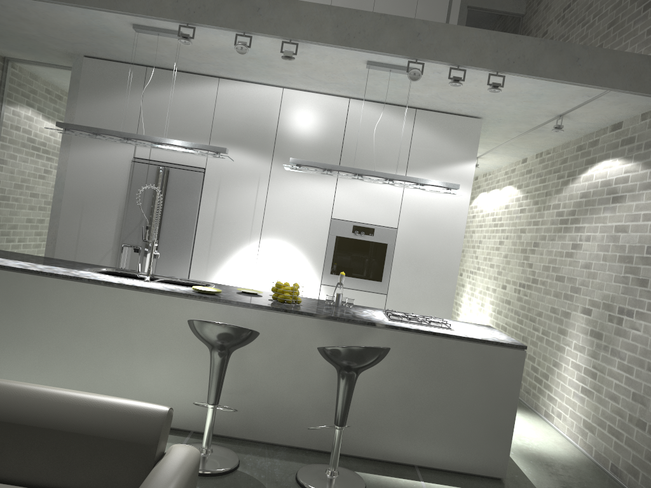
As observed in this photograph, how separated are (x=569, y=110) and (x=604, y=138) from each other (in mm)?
647

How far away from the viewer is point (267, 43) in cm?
457

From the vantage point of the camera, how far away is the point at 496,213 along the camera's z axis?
8.62m

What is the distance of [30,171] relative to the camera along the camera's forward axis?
6515 mm

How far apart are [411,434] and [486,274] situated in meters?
5.06

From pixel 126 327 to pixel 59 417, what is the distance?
171 centimetres

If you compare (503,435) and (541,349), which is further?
(541,349)

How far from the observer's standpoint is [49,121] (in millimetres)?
6507

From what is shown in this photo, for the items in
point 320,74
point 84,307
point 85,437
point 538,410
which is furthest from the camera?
point 538,410

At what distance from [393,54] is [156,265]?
10.5 ft

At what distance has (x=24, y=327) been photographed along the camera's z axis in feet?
13.1

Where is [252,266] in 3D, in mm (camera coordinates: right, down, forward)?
(-767, 236, 5887)

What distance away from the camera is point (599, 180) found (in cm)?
544

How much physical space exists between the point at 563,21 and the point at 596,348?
427cm

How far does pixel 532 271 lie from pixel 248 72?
4.03m

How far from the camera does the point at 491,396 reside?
4.00 meters

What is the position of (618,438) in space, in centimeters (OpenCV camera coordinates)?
(232, 154, 446)

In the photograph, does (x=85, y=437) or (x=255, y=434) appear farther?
(x=255, y=434)

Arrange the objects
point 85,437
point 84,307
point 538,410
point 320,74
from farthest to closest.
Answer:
1. point 538,410
2. point 320,74
3. point 84,307
4. point 85,437

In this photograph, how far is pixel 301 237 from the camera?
5881 mm

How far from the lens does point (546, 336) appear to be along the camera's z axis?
20.0 ft

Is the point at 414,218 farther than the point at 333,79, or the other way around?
the point at 414,218

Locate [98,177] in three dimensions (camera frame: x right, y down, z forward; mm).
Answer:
(-2365, -691, 5867)
